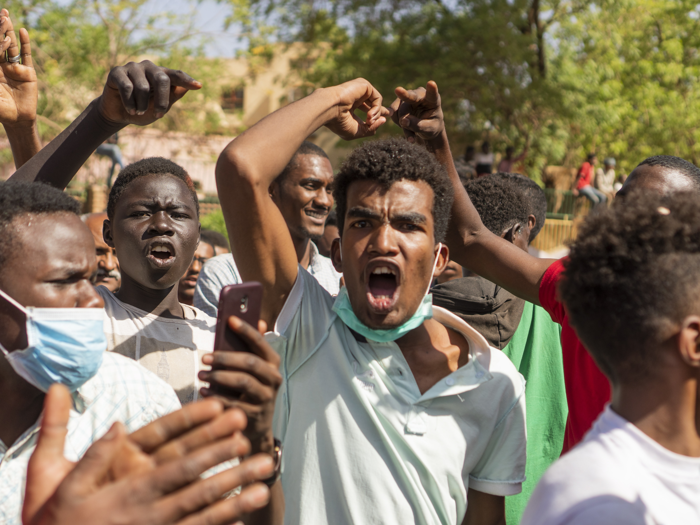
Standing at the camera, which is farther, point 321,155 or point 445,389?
point 321,155

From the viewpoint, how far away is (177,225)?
3.25 meters

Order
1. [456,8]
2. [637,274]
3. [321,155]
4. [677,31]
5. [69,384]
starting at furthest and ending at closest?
[677,31]
[456,8]
[321,155]
[69,384]
[637,274]

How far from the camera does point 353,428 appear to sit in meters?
2.27

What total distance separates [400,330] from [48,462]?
4.11 ft

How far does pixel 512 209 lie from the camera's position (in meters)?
4.02

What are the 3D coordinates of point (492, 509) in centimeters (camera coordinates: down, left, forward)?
(88, -50, 244)

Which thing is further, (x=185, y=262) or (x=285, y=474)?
(x=185, y=262)

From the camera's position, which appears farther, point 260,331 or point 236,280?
point 236,280

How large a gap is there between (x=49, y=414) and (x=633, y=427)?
135cm

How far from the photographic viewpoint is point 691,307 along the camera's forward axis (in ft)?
5.40

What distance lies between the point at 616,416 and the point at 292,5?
2037cm

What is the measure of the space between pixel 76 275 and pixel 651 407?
163 cm

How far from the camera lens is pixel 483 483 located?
2.41 m

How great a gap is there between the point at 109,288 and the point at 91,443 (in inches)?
111

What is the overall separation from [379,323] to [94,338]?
0.93 m

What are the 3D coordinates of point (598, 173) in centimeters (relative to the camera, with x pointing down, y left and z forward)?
(-261, -728, 2008)

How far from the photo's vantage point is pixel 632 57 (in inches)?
935

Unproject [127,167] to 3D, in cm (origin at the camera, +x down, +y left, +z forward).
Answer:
(-49, 114, 354)

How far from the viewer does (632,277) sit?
5.56 ft

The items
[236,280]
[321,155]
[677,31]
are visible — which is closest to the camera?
[236,280]

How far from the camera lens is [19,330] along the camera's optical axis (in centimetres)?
200

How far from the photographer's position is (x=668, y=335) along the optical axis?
1.66 m
